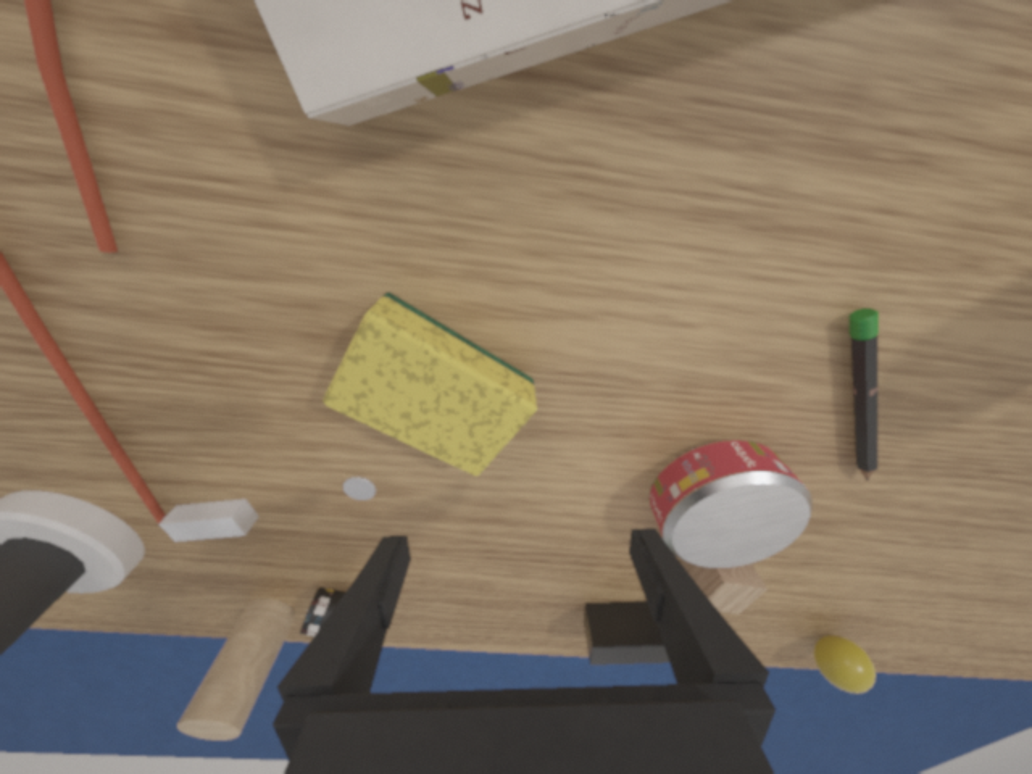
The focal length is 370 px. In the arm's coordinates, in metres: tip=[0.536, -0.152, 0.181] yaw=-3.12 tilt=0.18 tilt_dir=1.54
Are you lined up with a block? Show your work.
Block: at (728, 586)
Going straight down, the gripper lands at: (517, 404)
Error right in the picture ≈ 0.139 m
Error up in the picture ≈ -0.131 m
Picture right, in the arm's axes = (cos(yaw), sin(yaw)) = (cos(-3.12), sin(-3.12)) = (-1.000, -0.022)
Picture up, in the arm's axes = (-sin(yaw), cos(yaw)) = (0.022, -1.000)
Move = error right × picture right + error up × picture up = 0.139 × (-1.000, -0.022) + (-0.131) × (0.022, -1.000) = (-0.142, 0.128) m
Goal = tip + move = (0.536, -0.152) + (-0.142, 0.128) = (0.394, -0.024) m
Distance to move = √((-0.142)² + 0.128²) = 0.191 m
Lined up (within 0.02 m)? 0.191 ≥ 0.02, so no
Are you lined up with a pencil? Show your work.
Pencil: at (865, 386)
Going straight down, the gripper lands at: (517, 404)
Error right in the picture ≈ 0.183 m
Error up in the picture ≈ 0.012 m
Picture right, in the arm's axes = (cos(yaw), sin(yaw)) = (cos(-3.12), sin(-3.12)) = (-1.000, -0.022)
Picture up, in the arm's axes = (-sin(yaw), cos(yaw)) = (0.022, -1.000)
Move = error right × picture right + error up × picture up = 0.183 × (-1.000, -0.022) + 0.012 × (0.022, -1.000) = (-0.183, -0.016) m
Goal = tip + move = (0.536, -0.152) + (-0.183, -0.016) = (0.353, -0.168) m
Distance to move = √((-0.183)² + (-0.016)²) = 0.184 m
Lined up (within 0.02 m)? 0.184 ≥ 0.02, so no
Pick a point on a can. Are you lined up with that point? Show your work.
Can: at (729, 503)
Going straight down, the gripper lands at: (517, 404)
Error right in the picture ≈ 0.116 m
Error up in the picture ≈ -0.048 m
Picture right, in the arm's axes = (cos(yaw), sin(yaw)) = (cos(-3.12), sin(-3.12)) = (-1.000, -0.022)
Picture up, in the arm's axes = (-sin(yaw), cos(yaw)) = (0.022, -1.000)
Move = error right × picture right + error up × picture up = 0.116 × (-1.000, -0.022) + (-0.048) × (0.022, -1.000) = (-0.117, 0.045) m
Goal = tip + move = (0.536, -0.152) + (-0.117, 0.045) = (0.419, -0.107) m
Distance to move = √((-0.117)² + 0.045²) = 0.125 m
Lined up (within 0.02 m)? 0.125 ≥ 0.02, so no
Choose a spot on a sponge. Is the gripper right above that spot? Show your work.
Sponge: at (431, 387)
Going straight down, the gripper lands at: (517, 404)
Error right in the picture ≈ -0.039 m
Error up in the picture ≈ 0.030 m
Picture right, in the arm's axes = (cos(yaw), sin(yaw)) = (cos(-3.12), sin(-3.12)) = (-1.000, -0.022)
Picture up, in the arm's axes = (-sin(yaw), cos(yaw)) = (0.022, -1.000)
Move = error right × picture right + error up × picture up = -0.039 × (-1.000, -0.022) + 0.030 × (0.022, -1.000) = (0.040, -0.029) m
Goal = tip + move = (0.536, -0.152) + (0.040, -0.029) = (0.576, -0.181) m
Distance to move = √(0.040² + (-0.029)²) = 0.049 m
Lined up (within 0.02 m)? 0.049 ≥ 0.02, so no
